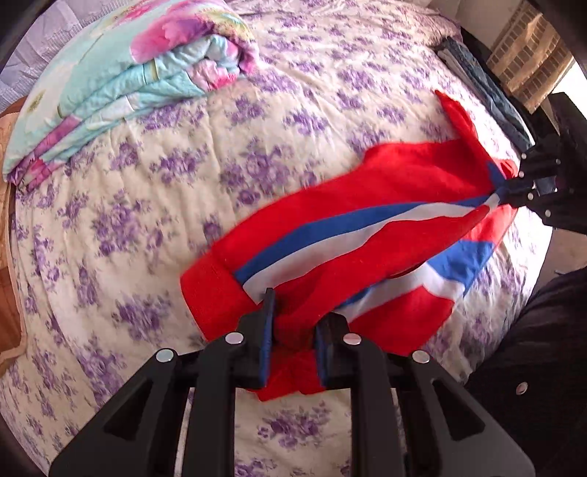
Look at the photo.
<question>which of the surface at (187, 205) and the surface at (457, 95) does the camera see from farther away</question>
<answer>the surface at (457, 95)</answer>
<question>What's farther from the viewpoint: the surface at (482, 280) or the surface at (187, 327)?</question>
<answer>the surface at (482, 280)</answer>
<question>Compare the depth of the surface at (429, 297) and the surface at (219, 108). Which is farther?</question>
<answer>the surface at (219, 108)</answer>
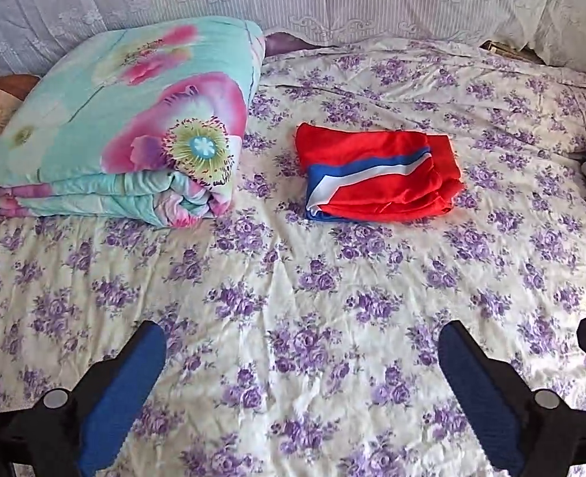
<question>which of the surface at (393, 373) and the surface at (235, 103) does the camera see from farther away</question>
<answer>the surface at (235, 103)</answer>
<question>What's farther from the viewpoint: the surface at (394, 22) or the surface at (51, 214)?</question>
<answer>the surface at (394, 22)</answer>
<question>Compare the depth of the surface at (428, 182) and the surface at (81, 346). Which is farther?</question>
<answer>the surface at (428, 182)</answer>
